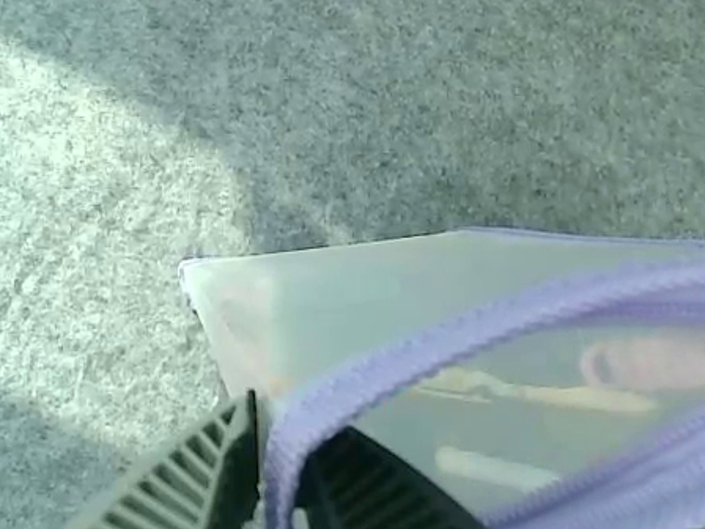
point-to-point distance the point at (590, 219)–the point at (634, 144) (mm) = 49
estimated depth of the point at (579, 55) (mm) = 368
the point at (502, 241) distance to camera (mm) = 333
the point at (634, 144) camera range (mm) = 371
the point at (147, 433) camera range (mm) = 279
